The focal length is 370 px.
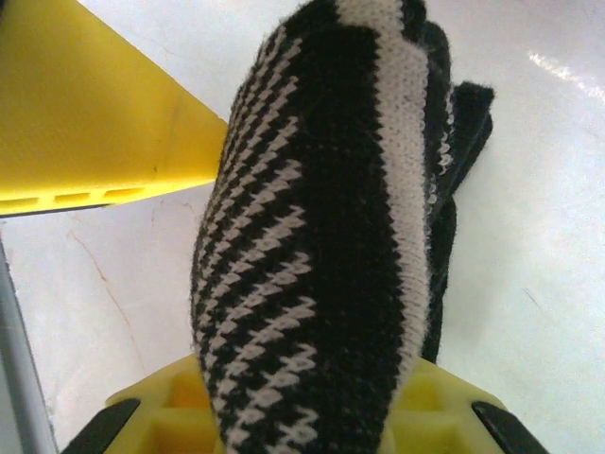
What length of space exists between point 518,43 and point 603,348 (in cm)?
7.7

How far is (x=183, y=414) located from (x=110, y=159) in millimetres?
58

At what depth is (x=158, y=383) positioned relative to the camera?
6.9 cm

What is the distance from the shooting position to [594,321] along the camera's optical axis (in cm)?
7.9

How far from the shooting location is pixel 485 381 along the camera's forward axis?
85 millimetres

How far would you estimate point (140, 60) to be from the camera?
0.092 meters

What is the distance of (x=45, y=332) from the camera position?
16.5 centimetres

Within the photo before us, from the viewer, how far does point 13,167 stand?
0.242 ft

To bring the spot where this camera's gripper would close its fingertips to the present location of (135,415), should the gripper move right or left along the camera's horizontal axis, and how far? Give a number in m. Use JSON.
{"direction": "left", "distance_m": 0.028}

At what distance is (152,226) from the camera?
0.482 feet

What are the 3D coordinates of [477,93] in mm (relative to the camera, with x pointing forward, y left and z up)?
(93, -45, 34)

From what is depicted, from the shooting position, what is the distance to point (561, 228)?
0.085 meters

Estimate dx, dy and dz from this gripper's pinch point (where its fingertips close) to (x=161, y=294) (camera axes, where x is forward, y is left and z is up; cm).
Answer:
(4.4, 5.3, 0.9)

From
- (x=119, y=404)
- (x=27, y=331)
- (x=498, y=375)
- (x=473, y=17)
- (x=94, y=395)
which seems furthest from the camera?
(x=27, y=331)

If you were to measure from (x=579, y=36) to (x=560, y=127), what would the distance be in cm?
2.4

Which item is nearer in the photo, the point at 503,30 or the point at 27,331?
the point at 503,30

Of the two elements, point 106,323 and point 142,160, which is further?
point 106,323

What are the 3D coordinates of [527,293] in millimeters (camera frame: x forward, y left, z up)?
(85, -52, -15)

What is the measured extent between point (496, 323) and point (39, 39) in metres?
0.121

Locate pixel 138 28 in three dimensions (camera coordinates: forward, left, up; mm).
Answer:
(181, 80, 97)

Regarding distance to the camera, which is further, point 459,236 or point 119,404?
point 459,236

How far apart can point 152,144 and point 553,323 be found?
10.2 cm

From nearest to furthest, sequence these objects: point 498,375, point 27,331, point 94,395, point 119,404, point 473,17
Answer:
1. point 119,404
2. point 498,375
3. point 473,17
4. point 94,395
5. point 27,331

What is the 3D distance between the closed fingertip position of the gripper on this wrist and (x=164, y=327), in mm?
64

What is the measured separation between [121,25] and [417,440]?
21.9cm

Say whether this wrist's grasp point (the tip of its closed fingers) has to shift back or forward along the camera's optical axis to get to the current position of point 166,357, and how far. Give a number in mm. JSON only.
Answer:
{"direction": "forward", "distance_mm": 36}

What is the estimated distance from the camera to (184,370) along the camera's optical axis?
72mm
